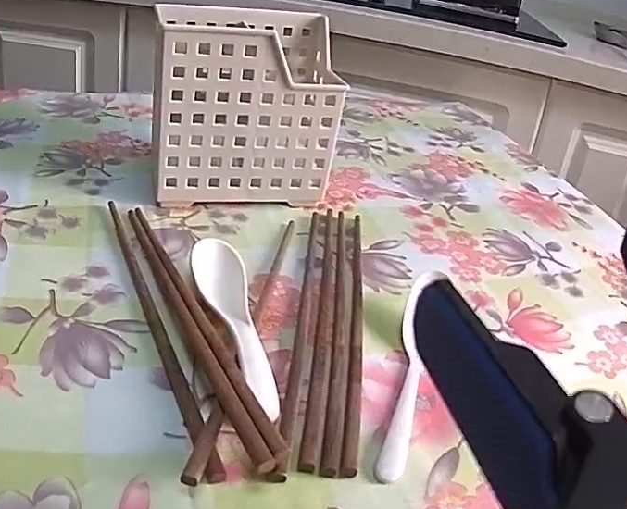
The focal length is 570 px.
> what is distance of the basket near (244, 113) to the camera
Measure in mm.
415 mm
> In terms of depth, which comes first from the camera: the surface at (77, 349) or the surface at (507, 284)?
the surface at (77, 349)
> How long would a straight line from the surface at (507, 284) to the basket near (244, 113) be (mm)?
246 mm
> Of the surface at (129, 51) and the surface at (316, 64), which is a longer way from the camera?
the surface at (129, 51)
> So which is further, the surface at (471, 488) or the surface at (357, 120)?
the surface at (357, 120)
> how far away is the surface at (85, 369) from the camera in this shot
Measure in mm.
291 mm
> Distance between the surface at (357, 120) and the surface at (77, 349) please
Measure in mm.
478 mm
